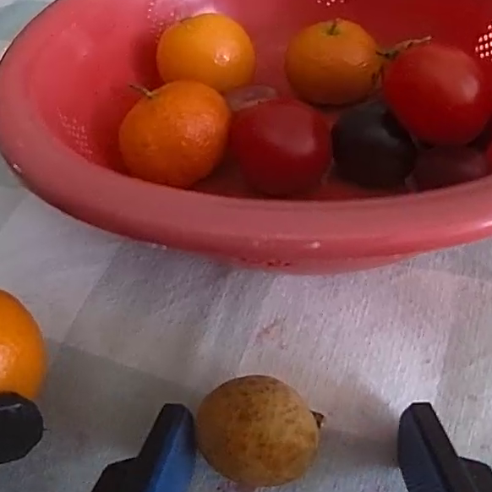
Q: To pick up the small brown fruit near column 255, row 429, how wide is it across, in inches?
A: ~1.1 inches.
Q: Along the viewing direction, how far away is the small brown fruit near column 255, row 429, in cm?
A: ~10.8 centimetres.
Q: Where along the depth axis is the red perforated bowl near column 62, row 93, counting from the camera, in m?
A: ~0.148 metres.
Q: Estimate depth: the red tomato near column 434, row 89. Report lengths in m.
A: ~0.139 metres.
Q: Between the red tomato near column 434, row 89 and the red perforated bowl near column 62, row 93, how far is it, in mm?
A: ~116 millimetres.
